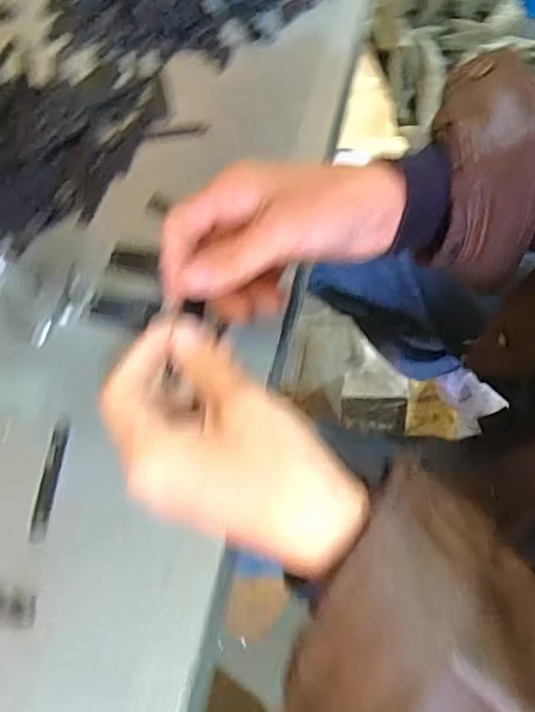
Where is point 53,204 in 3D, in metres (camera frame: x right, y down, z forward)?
(-0.144, -0.108, 0.411)

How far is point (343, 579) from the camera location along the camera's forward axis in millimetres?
223

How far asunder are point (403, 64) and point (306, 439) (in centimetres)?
123.0

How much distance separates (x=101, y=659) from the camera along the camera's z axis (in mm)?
328

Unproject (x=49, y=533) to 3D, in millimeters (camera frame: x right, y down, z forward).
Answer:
(-106, 82, 346)

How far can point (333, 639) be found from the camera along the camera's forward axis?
220 mm

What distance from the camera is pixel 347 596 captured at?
0.221 m

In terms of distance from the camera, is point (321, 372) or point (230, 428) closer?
point (230, 428)

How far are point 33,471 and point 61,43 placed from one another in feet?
1.078

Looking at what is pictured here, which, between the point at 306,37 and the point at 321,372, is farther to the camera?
the point at 321,372

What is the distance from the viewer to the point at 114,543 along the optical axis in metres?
0.340

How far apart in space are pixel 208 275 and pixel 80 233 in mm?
165

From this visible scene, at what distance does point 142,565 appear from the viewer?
1.105 ft

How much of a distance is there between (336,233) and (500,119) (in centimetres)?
10.3

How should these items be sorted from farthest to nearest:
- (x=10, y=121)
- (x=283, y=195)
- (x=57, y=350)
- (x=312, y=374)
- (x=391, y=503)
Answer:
1. (x=312, y=374)
2. (x=10, y=121)
3. (x=57, y=350)
4. (x=283, y=195)
5. (x=391, y=503)

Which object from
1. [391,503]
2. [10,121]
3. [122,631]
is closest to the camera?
[391,503]

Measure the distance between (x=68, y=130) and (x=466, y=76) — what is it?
0.925ft

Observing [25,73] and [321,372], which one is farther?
[321,372]

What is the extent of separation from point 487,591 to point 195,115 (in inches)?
13.86

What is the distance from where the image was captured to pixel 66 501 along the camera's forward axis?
34.8 centimetres

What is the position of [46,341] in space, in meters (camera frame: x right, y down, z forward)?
(-0.128, -0.015, 0.379)

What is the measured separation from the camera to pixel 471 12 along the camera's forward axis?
1.211 meters

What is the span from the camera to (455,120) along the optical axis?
10.49 inches
